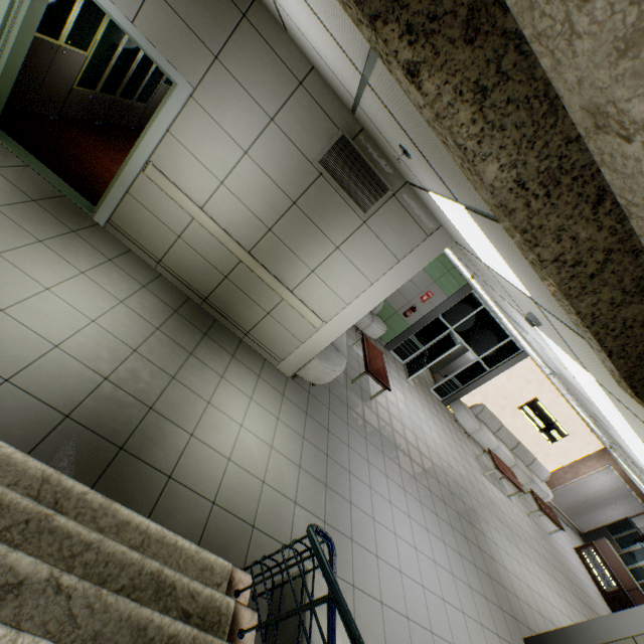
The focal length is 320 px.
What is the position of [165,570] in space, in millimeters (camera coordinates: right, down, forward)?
(-1063, 1685, 2188)

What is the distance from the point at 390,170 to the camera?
3959 millimetres

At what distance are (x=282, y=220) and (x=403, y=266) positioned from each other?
1762 mm

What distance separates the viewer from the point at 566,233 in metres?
1.19

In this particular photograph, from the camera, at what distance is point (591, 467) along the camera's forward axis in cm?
1314

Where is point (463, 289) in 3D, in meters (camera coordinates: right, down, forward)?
(4.34, -1.00, 9.88)

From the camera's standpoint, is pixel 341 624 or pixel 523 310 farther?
pixel 523 310

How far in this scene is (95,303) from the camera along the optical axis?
3.55 metres

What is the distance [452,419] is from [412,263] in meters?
8.99

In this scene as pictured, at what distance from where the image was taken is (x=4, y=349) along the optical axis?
8.62 ft

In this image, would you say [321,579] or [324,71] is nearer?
[321,579]

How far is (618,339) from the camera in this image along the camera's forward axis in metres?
1.39

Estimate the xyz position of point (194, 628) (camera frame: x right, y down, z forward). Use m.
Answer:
(-0.77, 1.87, 1.96)

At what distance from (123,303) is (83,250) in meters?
0.84

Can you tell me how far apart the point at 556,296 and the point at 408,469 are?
606 cm

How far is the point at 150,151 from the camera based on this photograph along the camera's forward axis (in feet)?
13.0

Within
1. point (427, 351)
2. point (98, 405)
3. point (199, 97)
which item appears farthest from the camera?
point (427, 351)

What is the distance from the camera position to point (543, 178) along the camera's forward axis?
3.65ft

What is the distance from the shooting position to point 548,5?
803 millimetres

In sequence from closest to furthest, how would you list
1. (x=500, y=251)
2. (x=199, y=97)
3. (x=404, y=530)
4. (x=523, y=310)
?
(x=500, y=251), (x=523, y=310), (x=199, y=97), (x=404, y=530)

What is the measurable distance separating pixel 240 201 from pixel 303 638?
4386 mm

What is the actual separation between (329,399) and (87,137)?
6262 mm
